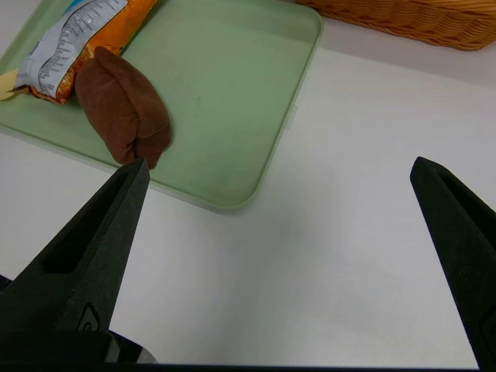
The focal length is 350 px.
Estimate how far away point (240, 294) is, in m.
0.32
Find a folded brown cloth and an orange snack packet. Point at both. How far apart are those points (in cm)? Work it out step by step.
Folded brown cloth: at (124, 109), depth ≈ 32.1 cm
Orange snack packet: at (82, 35), depth ≈ 37.9 cm
Gap in the image plane ≈ 11.7 cm
Depth gap = 37.9 − 32.1 = 5.8 cm
Straight-line distance = √(gap in the image plane² + depth gap²) = √(11.7² + 5.8²) = 13.1 cm
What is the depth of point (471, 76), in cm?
36.7
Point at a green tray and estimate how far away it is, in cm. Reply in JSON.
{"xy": [236, 96], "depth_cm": 38.9}
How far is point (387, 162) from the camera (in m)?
0.35
